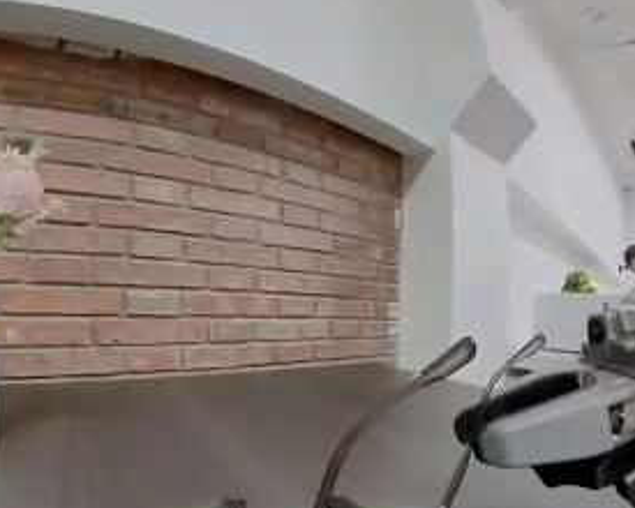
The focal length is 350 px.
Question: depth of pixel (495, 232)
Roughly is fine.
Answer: 1226 mm

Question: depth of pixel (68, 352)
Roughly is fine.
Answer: 555 mm

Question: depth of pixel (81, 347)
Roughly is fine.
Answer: 573 mm

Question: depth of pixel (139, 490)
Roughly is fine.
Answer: 221 mm

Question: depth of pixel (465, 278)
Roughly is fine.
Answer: 1079 mm

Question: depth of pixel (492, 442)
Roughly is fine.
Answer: 167 mm

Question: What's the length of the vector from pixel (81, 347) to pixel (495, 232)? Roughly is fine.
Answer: 1311 mm

